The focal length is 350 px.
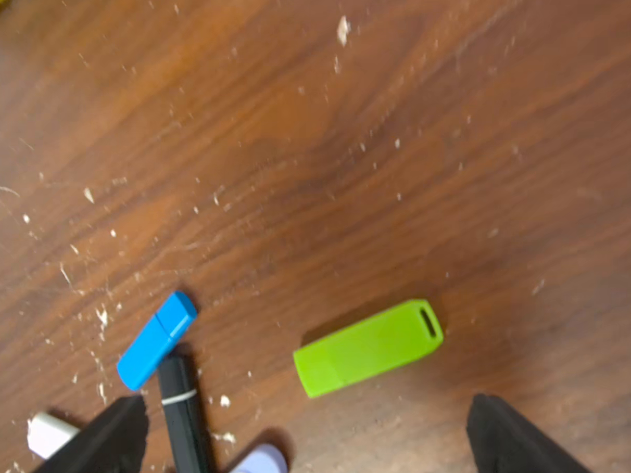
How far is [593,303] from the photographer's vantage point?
5.04 inches

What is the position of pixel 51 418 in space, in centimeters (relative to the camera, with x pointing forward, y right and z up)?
(20.1, -15.8, -10.1)

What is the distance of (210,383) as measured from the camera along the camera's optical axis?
0.173m

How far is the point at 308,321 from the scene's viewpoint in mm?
158

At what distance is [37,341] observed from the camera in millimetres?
213

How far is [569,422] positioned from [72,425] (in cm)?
24.4

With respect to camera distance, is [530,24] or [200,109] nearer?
[530,24]

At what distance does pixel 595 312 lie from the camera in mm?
128

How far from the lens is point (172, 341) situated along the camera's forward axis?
172 millimetres

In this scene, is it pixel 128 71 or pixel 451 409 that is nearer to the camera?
pixel 451 409

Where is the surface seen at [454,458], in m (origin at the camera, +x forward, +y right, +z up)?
(0.139, 0.051, -0.077)

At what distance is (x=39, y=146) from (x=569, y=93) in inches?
11.53

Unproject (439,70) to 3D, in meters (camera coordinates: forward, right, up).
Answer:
(0.145, 0.050, 0.064)

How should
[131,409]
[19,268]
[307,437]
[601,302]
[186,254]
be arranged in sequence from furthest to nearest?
[19,268], [186,254], [307,437], [601,302], [131,409]

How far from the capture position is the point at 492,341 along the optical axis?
0.448 feet

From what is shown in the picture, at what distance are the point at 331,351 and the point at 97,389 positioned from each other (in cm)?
14.5

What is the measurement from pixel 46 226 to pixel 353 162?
0.668ft

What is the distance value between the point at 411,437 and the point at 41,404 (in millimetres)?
218

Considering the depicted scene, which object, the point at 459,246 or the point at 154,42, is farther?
the point at 154,42

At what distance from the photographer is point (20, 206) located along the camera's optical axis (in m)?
0.224

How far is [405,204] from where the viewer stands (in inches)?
5.79

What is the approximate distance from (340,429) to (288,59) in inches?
6.21

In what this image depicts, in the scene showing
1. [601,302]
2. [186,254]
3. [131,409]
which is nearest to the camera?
[131,409]
